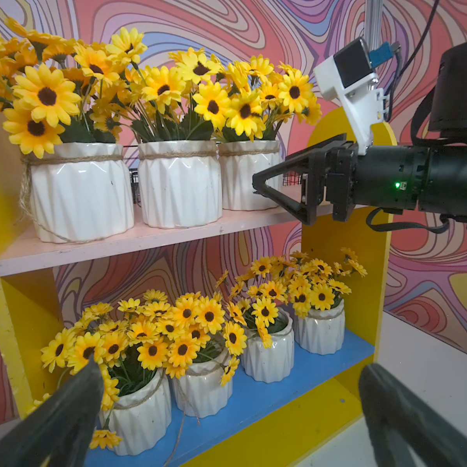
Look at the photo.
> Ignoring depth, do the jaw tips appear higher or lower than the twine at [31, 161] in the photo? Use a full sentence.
In the photo, the jaw tips appear lower than the twine at [31, 161].
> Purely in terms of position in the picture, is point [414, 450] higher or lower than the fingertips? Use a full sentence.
In the picture, point [414, 450] appears lower than the fingertips.
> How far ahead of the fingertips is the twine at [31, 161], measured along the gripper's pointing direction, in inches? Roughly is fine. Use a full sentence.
For the fingertips to be even with the twine at [31, 161], the arm must advance 6 in.
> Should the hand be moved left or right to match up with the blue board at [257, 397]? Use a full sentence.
The blue board at [257, 397] lies to the gripper's right.
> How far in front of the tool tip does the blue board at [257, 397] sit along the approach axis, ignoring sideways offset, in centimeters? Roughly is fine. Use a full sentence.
Measured along the approach axis, the fingertips are short of the blue board at [257, 397] by 18 cm.
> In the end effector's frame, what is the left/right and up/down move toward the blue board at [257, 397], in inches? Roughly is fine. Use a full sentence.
To line the gripper up with the blue board at [257, 397] in its own frame, it should move 2 in to the right and 12 in down.
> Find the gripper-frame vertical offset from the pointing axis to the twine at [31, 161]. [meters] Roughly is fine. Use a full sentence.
The up/down move of the end effector in its own frame that lines it up with the twine at [31, 161] is 0.04 m up.
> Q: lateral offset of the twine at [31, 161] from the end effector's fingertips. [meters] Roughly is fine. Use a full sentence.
The lateral offset of the twine at [31, 161] from the gripper fingertips is 0.17 m to the left.
